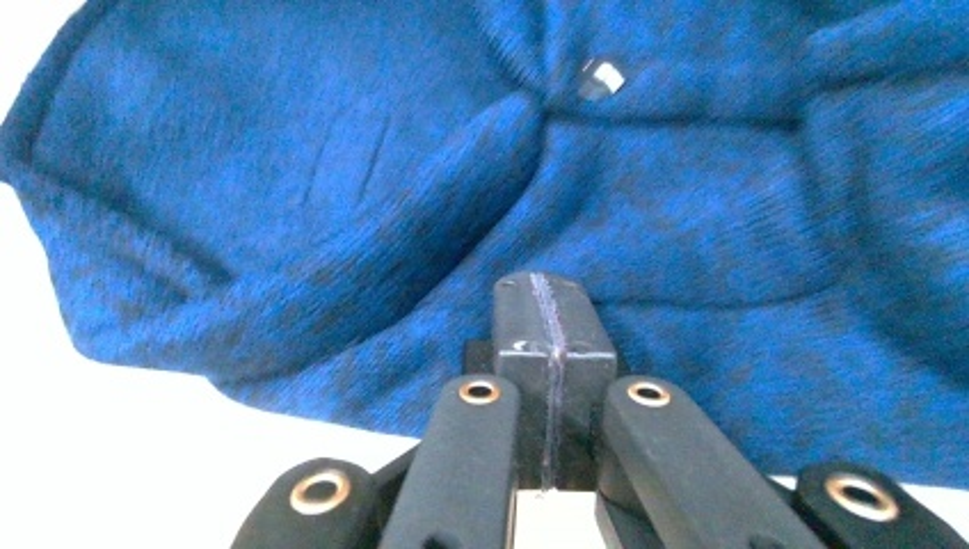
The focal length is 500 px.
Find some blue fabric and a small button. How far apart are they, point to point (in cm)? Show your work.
Blue fabric: pixel (291, 165), depth ≈ 14.7 cm
Small button: pixel (604, 78), depth ≈ 14.0 cm
Difference across the image ≈ 9.4 cm
Depth difference = 14.7 − 14.0 = 0.7 cm
Total distance = √(difference across the image² + depth difference²) = √(9.4² + 0.7²) = 9.4 cm
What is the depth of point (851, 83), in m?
0.132
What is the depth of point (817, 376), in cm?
11.5
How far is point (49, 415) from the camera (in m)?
0.128
